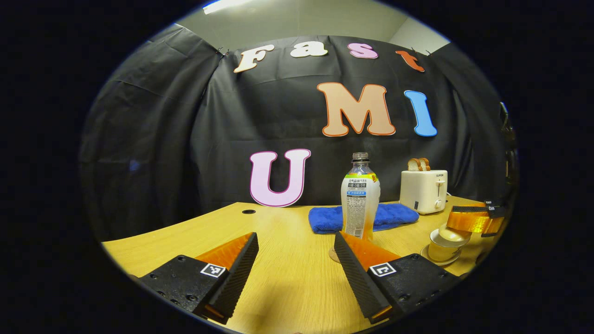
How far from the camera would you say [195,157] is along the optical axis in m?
0.613

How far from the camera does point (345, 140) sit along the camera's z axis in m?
0.599

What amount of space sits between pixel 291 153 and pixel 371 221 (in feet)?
1.723

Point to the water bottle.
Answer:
(359, 202)

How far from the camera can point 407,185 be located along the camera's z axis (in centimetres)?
44.3

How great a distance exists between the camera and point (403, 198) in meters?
0.469

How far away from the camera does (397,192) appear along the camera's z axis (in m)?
0.560

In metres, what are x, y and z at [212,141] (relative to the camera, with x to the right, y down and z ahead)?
(-0.432, -0.167, 0.657)

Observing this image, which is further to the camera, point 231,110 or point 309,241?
point 231,110

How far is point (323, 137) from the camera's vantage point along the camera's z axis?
0.623 meters

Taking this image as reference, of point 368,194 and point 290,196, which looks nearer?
point 368,194

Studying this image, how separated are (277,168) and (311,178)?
0.547 feet

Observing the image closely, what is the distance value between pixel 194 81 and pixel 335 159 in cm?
96.4

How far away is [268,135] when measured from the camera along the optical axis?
2.231 feet

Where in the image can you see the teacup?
(442,248)

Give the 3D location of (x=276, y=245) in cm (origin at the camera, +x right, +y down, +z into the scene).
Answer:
(-4.3, 17.9, 27.6)

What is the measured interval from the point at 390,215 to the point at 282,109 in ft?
2.163

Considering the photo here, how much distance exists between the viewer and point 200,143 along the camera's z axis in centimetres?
62.2

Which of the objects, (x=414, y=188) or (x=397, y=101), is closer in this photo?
(x=414, y=188)
